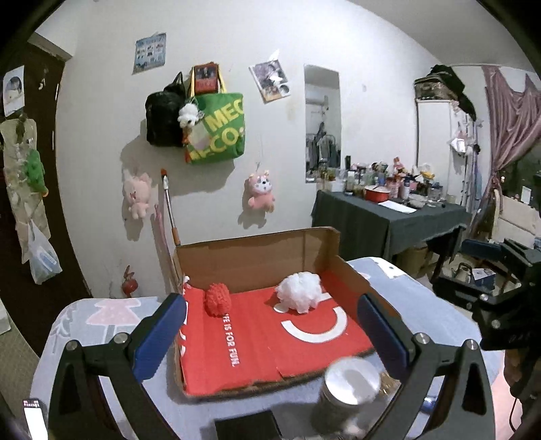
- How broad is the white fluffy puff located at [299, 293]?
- 100 mm
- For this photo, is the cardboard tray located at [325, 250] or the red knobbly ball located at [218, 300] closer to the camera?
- the red knobbly ball
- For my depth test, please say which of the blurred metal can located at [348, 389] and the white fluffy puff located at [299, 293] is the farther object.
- the white fluffy puff
